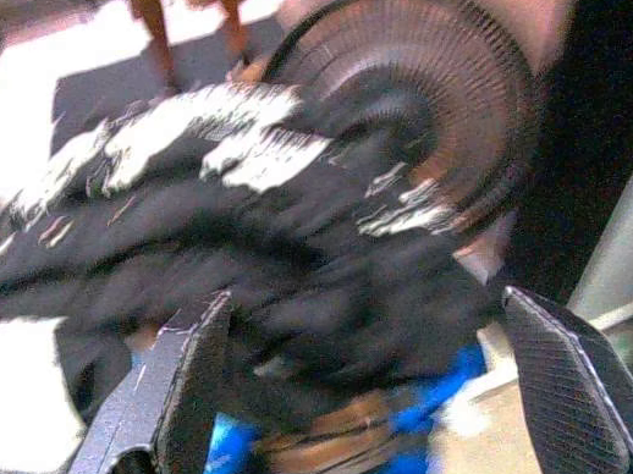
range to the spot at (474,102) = 544 mm.
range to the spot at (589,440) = 77 mm.
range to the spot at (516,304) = 108 mm.
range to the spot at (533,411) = 99 mm.
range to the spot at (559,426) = 87 mm.
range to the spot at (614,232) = 617 mm.
